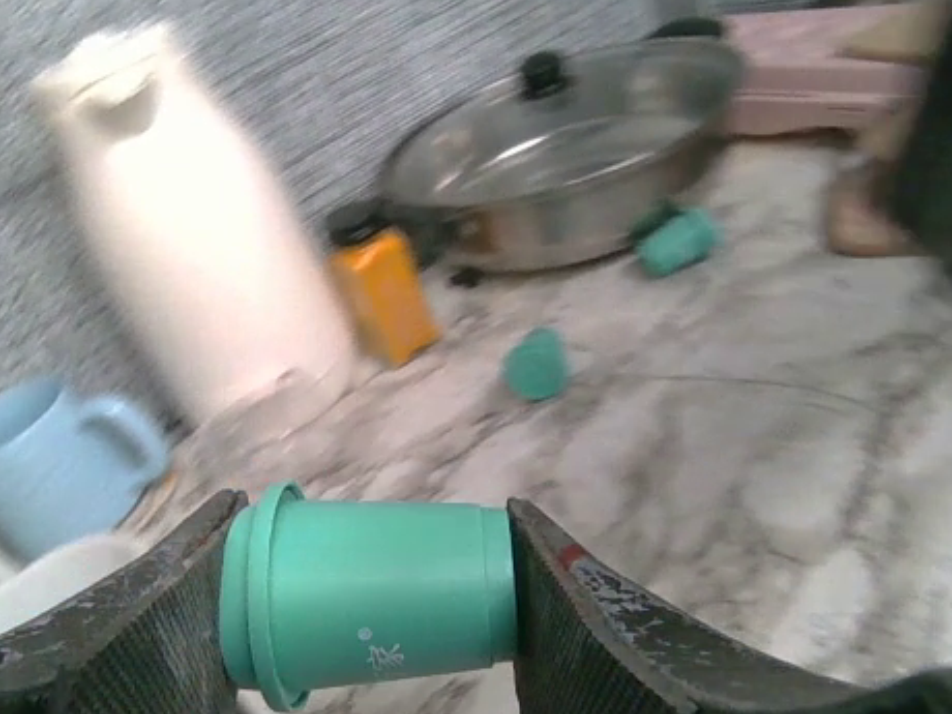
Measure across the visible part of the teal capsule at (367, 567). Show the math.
True size ≈ 2.7 cm
Edge pixels: (367, 501), (367, 681)
Size in the image = 681 - 501 = 180 px
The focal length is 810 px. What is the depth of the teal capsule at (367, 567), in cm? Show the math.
Distance from the camera = focal length * true size / size in the image = 810 * 2.7 / 180 = 12.2 cm
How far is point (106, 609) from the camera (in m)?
0.091
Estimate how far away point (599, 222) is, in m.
0.532
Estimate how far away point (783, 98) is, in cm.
58.3
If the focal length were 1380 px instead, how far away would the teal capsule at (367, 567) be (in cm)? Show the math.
Distance from the camera = focal length * true size / size in the image = 1380 * 2.7 / 180 = 20.7 cm
